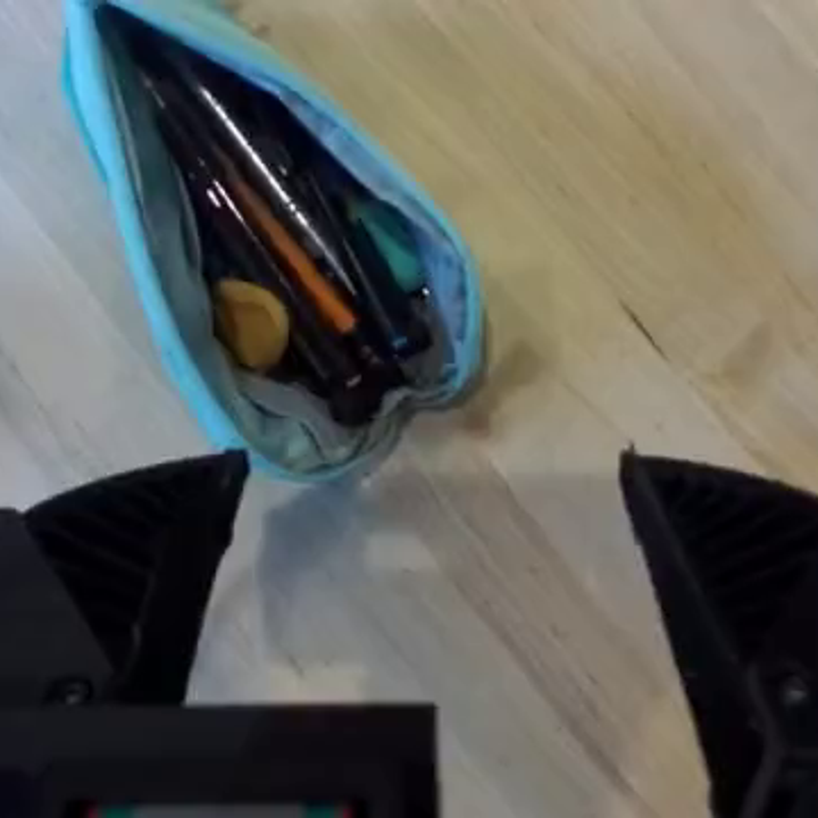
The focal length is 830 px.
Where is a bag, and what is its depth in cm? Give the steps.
Location: (178, 366)
Edge pixels: (138, 282), (364, 134)
Size in the image = sqrt((364 - 138)^2 + (282 - 134)^2) = 270 px
Actual size ≈ 9.0 cm
Depth = focal length * actual size / size in the image = 830 * 9.0 / 270 = 27.7 cm
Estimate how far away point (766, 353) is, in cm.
36.9
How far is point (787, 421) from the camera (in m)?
0.366
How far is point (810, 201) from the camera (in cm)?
37.5
